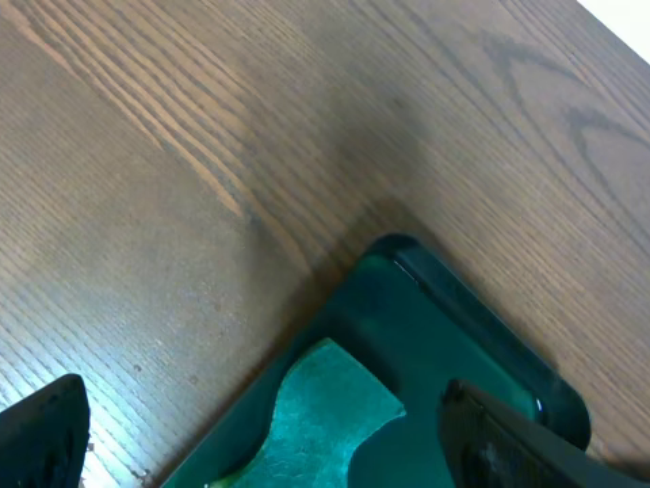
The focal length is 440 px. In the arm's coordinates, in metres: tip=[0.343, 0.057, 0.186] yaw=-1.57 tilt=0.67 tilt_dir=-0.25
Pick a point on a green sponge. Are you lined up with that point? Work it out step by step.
Green sponge: pixel (335, 405)
Going straight down, the gripper lands at: (206, 351)
Offset right in the picture: about 0.076 m
Offset up in the picture: about -0.030 m
Picture right, in the arm's axes = (cos(yaw), sin(yaw)) = (cos(-1.57), sin(-1.57)) = (0.001, -1.000)
Picture up, in the arm's axes = (-sin(yaw), cos(yaw)) = (1.000, 0.001)
Move = offset right * picture right + offset up * picture up = 0.076 * (0.001, -1.000) + (-0.030) * (1.000, 0.001) = (-0.030, -0.076) m
Goal = tip + move = (0.343, 0.057) + (-0.030, -0.076) = (0.313, -0.019) m
Length of the move = sqrt((-0.030)^2 + (-0.076)^2) = 0.082 m
Lined up (within 0.02 m)? 0.082 >= 0.02, so no
